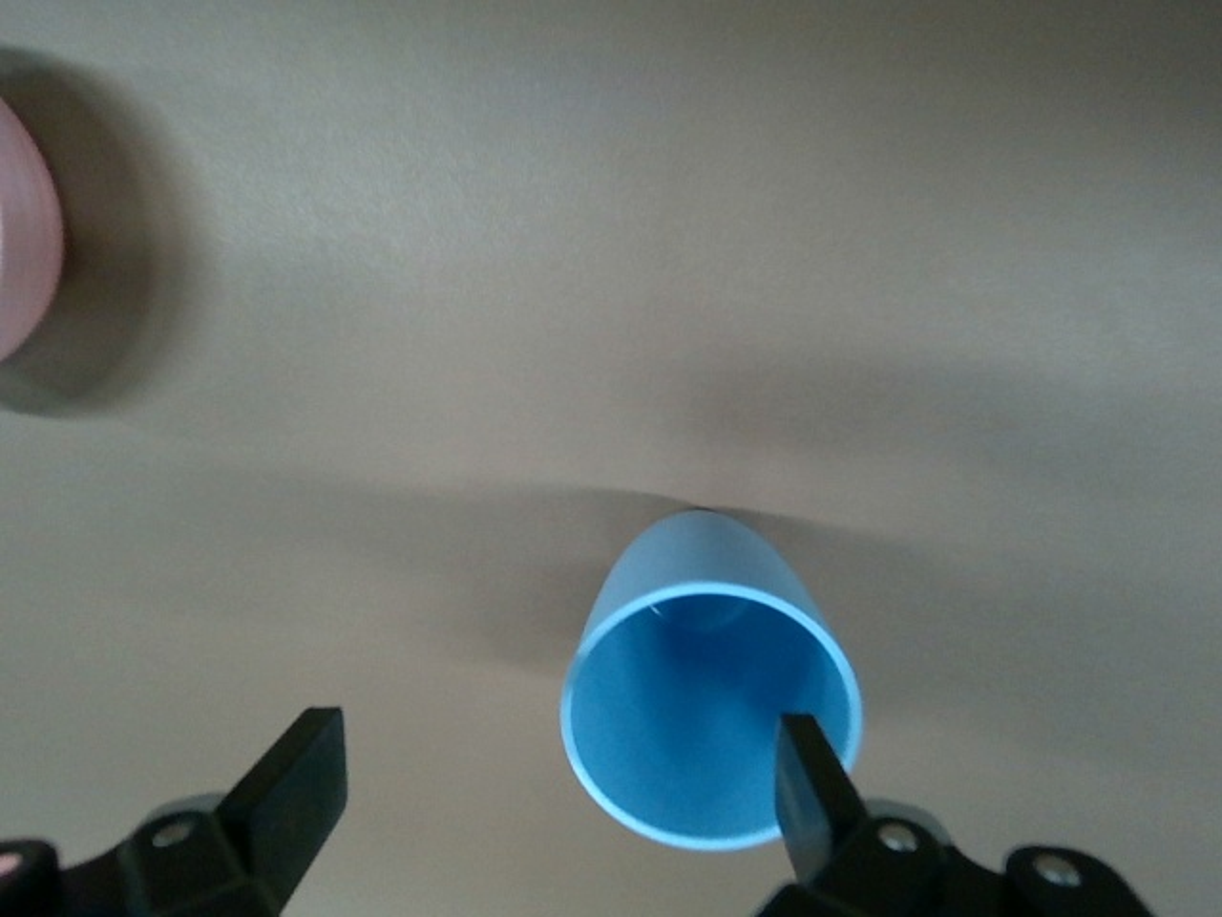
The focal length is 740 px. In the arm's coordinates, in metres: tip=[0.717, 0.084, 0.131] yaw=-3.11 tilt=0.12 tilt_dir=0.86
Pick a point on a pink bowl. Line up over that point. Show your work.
Pink bowl: at (31, 224)
Going straight down, the gripper lands at: (583, 663)
Gap right in the image ≈ -0.187 m
Gap up in the image ≈ 0.121 m
Image right, in the arm's axes = (cos(yaw), sin(yaw)) = (cos(-3.11), sin(-3.11)) = (-1.000, -0.032)
Image up, in the arm's axes = (-sin(yaw), cos(yaw)) = (0.032, -1.000)
Move = gap right × image right + gap up × image up = -0.187 × (-1.000, -0.032) + 0.121 × (0.032, -1.000) = (0.191, -0.115) m
New position = tip + move = (0.717, 0.084) + (0.191, -0.115) = (0.908, -0.031) m
Length of the move = √(0.191² + (-0.115)²) = 0.223 m
Lined up before moving (within 0.02 m)? 0.223 ≥ 0.02, so no
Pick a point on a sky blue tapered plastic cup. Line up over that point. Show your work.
Sky blue tapered plastic cup: at (707, 640)
Going straight down, the gripper lands at: (583, 663)
Gap right in the image ≈ 0.038 m
Gap up in the image ≈ -0.037 m (measured in the arm's xy plane; from this camera angle, the point appears above the landing spot)
Image right, in the arm's axes = (cos(yaw), sin(yaw)) = (cos(-3.11), sin(-3.11)) = (-1.000, -0.032)
Image up, in the arm's axes = (-sin(yaw), cos(yaw)) = (0.032, -1.000)
Move = gap right × image right + gap up × image up = 0.038 × (-1.000, -0.032) + (-0.037) × (0.032, -1.000) = (-0.039, 0.036) m
New position = tip + move = (0.717, 0.084) + (-0.039, 0.036) = (0.678, 0.120) m
Length of the move = √((-0.039)² + 0.036²) = 0.053 m
Lined up before moving (within 0.02 m)? 0.053 ≥ 0.02, so no
